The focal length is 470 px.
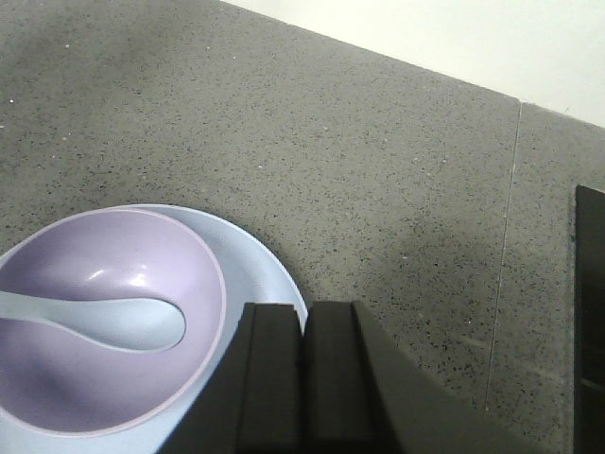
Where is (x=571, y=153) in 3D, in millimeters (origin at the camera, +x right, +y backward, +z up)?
(272, -480, 59)

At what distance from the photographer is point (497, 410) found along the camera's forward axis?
12.58 inches

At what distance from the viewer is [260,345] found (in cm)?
9.2

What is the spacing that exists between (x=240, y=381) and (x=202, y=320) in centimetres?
22.4

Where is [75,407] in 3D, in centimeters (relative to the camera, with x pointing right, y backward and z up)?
(-12.6, -25.9, -10.8)

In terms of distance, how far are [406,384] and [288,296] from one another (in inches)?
9.62

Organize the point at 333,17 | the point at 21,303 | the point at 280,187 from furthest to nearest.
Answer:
the point at 333,17 > the point at 280,187 > the point at 21,303

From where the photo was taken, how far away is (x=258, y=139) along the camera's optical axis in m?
0.436

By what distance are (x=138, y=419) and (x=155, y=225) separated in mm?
119

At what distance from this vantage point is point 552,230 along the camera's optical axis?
418 millimetres

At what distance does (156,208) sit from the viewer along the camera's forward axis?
13.40 inches

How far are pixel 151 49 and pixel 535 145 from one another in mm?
408

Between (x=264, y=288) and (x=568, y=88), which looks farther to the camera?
(x=568, y=88)

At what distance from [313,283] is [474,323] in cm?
12.4

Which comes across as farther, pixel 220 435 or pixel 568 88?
pixel 568 88

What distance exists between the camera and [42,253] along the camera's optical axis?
28.6 centimetres

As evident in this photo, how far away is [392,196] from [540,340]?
0.526ft

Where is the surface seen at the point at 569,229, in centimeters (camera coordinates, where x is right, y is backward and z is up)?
(23.7, -42.2, -1.6)

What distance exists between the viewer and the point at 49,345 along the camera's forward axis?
0.286 metres

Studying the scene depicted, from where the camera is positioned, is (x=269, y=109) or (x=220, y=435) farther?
(x=269, y=109)

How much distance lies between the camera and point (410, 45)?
0.518 meters

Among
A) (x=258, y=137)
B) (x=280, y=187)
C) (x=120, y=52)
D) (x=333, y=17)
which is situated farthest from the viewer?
(x=333, y=17)

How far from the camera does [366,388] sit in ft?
0.271
